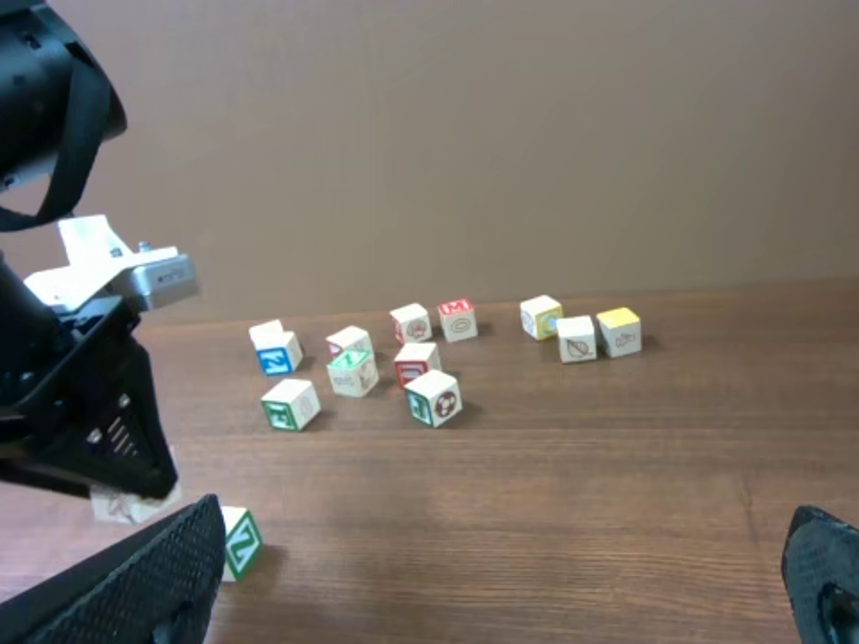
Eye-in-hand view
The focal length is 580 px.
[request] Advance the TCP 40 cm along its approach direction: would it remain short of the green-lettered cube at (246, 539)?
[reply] no
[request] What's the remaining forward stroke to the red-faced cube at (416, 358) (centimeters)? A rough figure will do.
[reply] 36
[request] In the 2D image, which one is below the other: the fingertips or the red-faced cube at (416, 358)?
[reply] the fingertips
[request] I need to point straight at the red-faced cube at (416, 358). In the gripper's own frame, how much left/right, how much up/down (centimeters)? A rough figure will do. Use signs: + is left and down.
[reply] 8, 16
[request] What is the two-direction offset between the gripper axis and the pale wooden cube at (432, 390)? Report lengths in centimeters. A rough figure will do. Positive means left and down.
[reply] 6, 16
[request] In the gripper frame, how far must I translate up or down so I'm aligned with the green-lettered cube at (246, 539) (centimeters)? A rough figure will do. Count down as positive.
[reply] 19
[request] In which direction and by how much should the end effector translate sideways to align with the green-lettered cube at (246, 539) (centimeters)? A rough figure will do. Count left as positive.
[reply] 15
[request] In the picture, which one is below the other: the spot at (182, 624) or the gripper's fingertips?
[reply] the spot at (182, 624)
